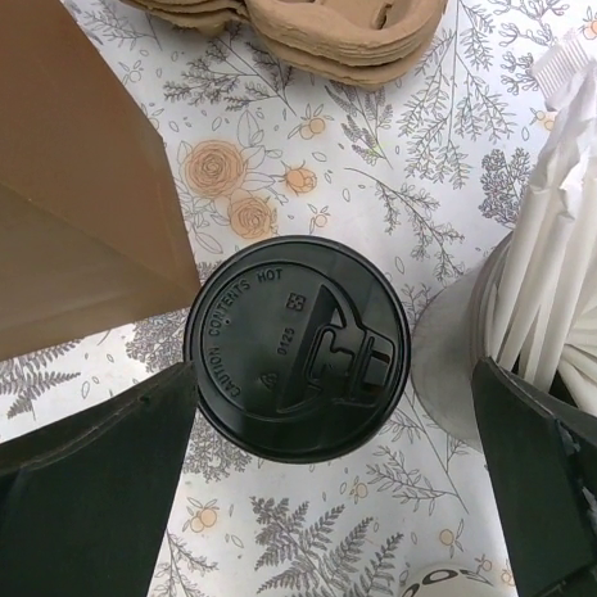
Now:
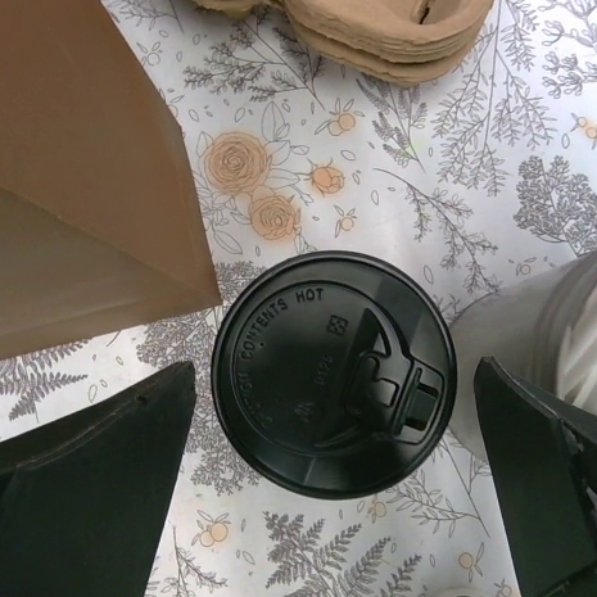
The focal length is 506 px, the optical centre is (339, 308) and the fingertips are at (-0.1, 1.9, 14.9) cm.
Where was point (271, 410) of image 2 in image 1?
[238, 380]
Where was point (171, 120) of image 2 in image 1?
[152, 130]
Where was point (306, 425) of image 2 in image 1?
[270, 394]
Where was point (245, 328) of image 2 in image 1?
[212, 307]
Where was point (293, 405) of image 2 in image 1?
[258, 375]
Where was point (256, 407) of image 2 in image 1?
[224, 378]
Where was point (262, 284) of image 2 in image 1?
[227, 268]
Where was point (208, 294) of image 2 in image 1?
[191, 291]
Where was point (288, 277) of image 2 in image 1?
[249, 261]
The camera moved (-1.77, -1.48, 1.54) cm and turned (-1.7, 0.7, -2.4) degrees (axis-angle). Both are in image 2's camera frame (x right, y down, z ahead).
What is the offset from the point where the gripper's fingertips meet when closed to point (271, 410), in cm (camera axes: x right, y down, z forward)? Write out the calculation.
In image 1: (238, 380)
Lens distortion: small
Without the rotation = (238, 380) rotated by (1.7, -0.7, 2.4) degrees = (229, 361)
Shift in y = 361 - 410 = -49 px
Pixels from centre = 361 - 308 = 53 px
Depth = (focal length * move down - pixels from centre * move ahead) / shift = (506 * (-1.48) - 53 * 1.54) / (-49) = (-748.88 - 81.62) / (-49) = -830.5 / (-49) = 16.9 cm
Right of the camera = (x - centre x) * depth / focal length = (271 - 339) * 16.9 / 506 = -2.3 cm
Down from the camera = (y - centre y) * depth / focal length = (410 - 308) * 16.9 / 506 = 3.4 cm
From the fingertips = (right, down, depth) - fingertips = (-2.3, 3.4, 16.9) - (-0.1, 1.9, 14.9) = (-2.2, 1.5, 2.0) cm
Between the fingers? no
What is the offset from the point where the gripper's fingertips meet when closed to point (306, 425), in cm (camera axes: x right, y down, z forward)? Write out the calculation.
In image 1: (270, 394)
Lens distortion: small
Without the rotation = (270, 394) rotated by (1.7, -0.7, 2.4) degrees = (261, 376)
Shift in y = 376 - 425 = -49 px
Pixels from centre = 376 - 308 = 68 px
Depth = (focal length * move down - pixels from centre * move ahead) / shift = (506 * (-1.48) - 68 * 1.54) / (-49) = (-748.88 - 104.72) / (-49) = -853.6 / (-49) = 17.4 cm
Right of the camera = (x - centre x) * depth / focal length = (306 - 339) * 17.4 / 506 = -1.1 cm
Down from the camera = (y - centre y) * depth / focal length = (425 - 308) * 17.4 / 506 = 4.0 cm
From the fingertips = (right, down, depth) - fingertips = (-1.1, 4.0, 17.4) - (-0.1, 1.9, 14.9) = (-1.0, 2.1, 2.5) cm
Between the fingers? no
